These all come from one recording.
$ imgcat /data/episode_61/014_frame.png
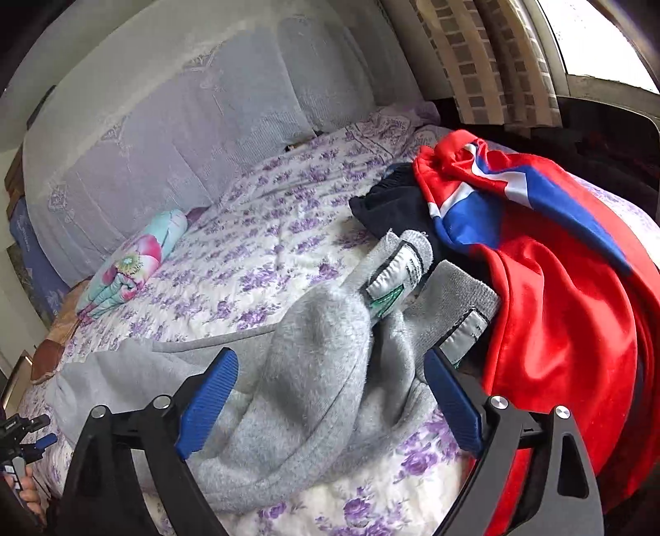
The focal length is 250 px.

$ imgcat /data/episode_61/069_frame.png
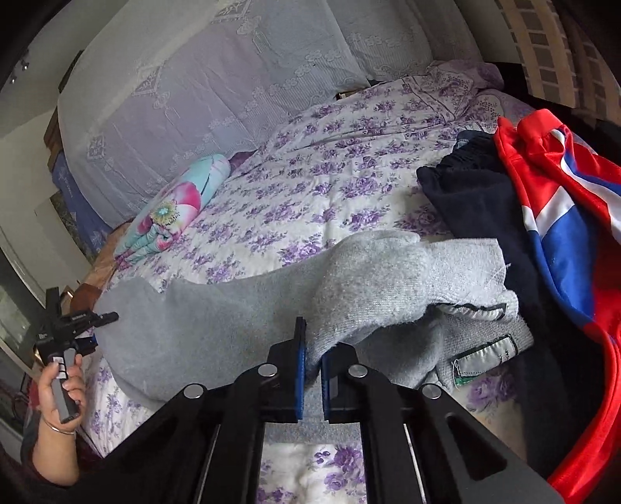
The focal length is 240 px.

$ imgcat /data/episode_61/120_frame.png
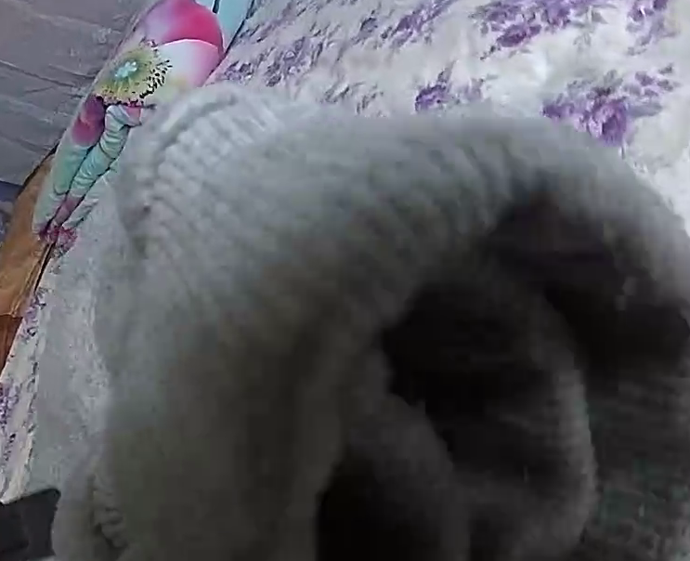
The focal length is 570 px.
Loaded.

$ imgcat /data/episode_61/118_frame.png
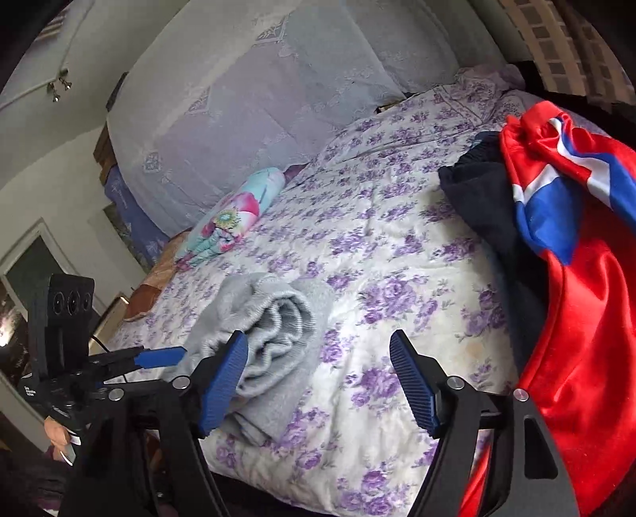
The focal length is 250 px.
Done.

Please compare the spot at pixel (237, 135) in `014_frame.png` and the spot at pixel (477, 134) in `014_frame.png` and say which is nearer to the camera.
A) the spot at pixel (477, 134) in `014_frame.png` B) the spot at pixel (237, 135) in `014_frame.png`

A

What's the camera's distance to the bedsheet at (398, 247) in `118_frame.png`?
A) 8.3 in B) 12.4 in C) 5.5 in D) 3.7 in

B

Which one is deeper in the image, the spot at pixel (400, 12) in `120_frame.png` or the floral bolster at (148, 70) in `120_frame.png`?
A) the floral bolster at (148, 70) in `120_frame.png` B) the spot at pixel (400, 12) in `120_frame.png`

A

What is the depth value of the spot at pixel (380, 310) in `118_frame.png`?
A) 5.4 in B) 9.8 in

B

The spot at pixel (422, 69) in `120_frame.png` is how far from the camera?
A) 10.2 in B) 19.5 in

A

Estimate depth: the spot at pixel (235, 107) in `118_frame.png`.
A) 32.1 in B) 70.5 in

A

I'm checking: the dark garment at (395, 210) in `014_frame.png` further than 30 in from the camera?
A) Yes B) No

B

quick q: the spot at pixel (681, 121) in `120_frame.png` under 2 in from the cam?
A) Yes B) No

B

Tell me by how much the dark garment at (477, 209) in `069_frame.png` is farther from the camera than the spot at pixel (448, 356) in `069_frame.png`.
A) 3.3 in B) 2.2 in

B

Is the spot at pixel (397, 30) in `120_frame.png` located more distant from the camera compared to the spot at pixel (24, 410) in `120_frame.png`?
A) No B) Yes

A

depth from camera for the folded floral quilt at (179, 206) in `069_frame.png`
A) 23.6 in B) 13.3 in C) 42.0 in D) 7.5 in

A

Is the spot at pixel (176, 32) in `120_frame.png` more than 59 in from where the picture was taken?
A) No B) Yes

A

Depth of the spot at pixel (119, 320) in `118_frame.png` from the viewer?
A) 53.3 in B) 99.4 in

A

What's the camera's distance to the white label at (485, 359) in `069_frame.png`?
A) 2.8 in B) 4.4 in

B

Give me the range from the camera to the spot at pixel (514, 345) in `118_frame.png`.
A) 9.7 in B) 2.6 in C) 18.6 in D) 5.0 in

D

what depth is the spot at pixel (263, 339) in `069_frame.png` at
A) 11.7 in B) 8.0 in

B

